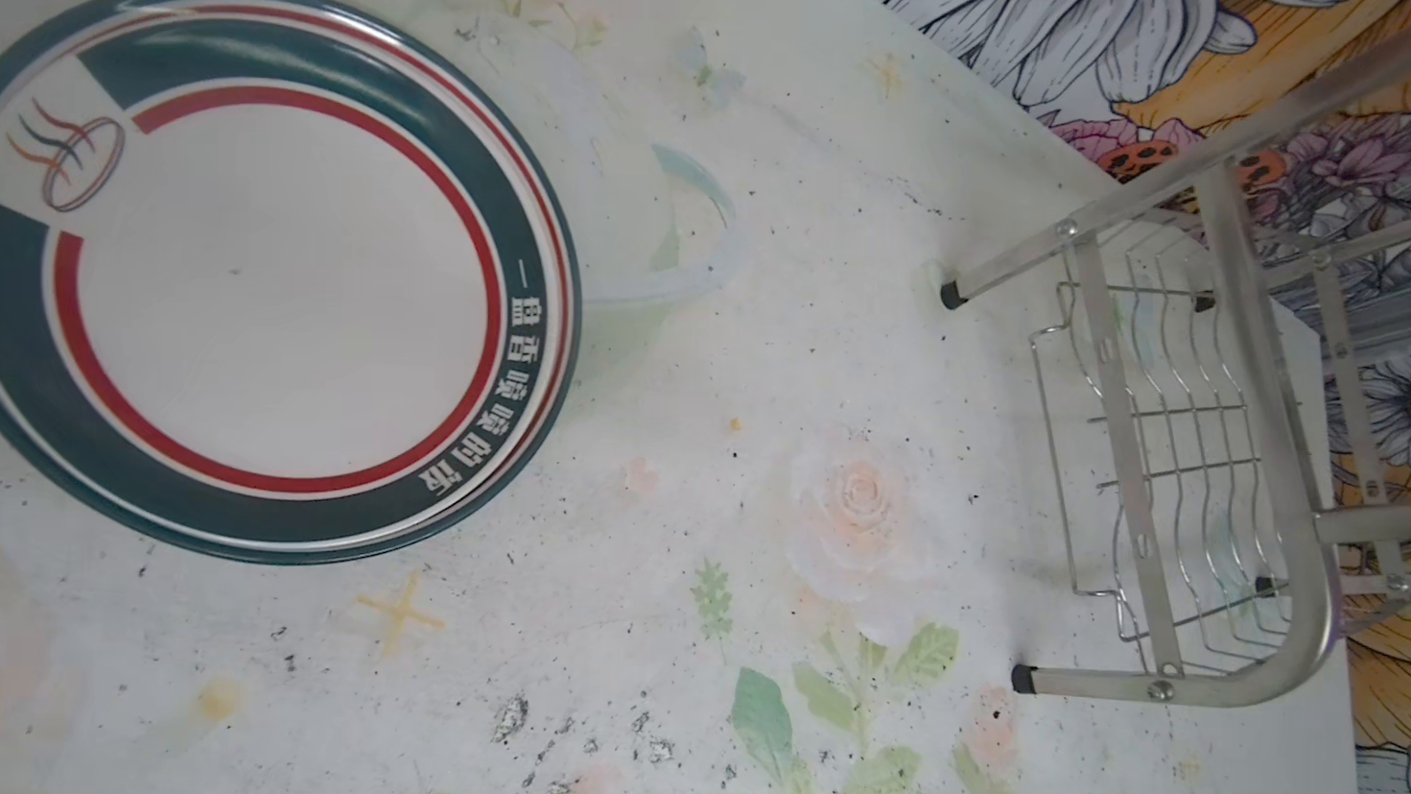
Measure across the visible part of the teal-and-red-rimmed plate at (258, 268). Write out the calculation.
Actual span ≈ 19.8 cm
Opposite edges: (133, 527), (371, 16)
Span in the image = √((371 - 133)² + (527 - 16)²) = 564 px
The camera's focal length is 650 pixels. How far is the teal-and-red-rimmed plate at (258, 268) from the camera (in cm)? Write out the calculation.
Depth = focal length × actual span / span in the image = 650 × 19.8 / 564 = 22.8 cm
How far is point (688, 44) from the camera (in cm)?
35.8
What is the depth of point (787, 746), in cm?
31.7
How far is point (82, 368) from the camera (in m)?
0.207
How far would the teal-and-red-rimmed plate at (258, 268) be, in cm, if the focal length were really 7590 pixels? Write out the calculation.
Depth = focal length × actual span / span in the image = 7590 × 19.8 / 564 = 266.5 cm
